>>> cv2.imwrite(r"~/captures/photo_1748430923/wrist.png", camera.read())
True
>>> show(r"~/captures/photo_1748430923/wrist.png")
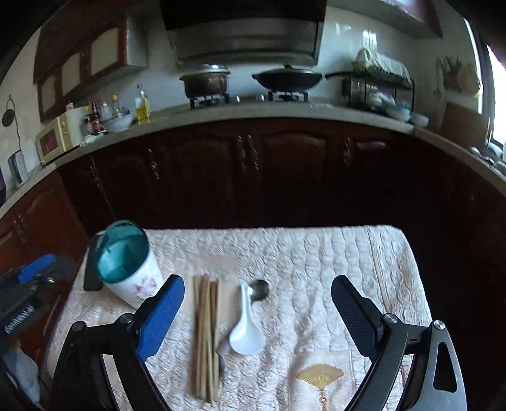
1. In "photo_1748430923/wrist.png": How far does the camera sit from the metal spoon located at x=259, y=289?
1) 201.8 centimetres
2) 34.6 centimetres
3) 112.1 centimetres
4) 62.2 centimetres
2)
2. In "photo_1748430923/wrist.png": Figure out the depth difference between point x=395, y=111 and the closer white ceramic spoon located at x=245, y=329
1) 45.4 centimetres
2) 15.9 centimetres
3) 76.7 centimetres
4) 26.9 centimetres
1)
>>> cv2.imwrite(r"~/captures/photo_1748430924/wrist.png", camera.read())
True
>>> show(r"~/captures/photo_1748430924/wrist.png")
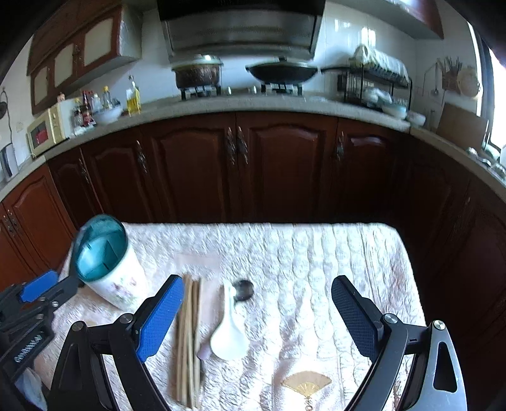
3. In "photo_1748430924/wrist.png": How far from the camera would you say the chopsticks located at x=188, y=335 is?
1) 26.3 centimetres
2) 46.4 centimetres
1)
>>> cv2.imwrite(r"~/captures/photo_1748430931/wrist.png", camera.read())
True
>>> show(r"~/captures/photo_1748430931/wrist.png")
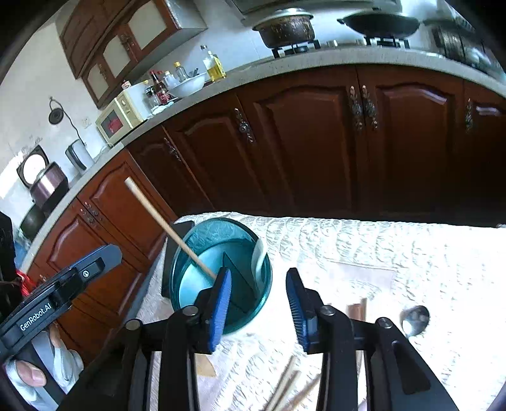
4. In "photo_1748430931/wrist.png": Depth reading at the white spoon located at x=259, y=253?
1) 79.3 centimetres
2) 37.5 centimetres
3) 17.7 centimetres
3)
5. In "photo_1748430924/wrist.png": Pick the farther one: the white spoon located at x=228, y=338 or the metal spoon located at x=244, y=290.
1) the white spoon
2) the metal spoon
2)
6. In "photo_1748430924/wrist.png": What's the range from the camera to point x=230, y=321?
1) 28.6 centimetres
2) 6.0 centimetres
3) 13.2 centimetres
1)
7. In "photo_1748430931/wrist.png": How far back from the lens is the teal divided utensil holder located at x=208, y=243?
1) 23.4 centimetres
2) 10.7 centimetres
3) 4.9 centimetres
1)
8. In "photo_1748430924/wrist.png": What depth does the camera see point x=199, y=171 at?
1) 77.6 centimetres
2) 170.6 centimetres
1)
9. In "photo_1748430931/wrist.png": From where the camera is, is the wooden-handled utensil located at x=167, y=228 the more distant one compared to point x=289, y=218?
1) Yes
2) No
2)
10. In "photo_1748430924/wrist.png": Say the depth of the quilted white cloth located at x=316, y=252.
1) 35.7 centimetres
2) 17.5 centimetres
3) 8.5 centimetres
1)
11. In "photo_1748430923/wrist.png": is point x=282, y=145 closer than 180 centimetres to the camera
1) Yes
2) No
1)
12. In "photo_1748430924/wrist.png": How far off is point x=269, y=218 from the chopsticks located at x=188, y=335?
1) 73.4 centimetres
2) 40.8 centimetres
1)
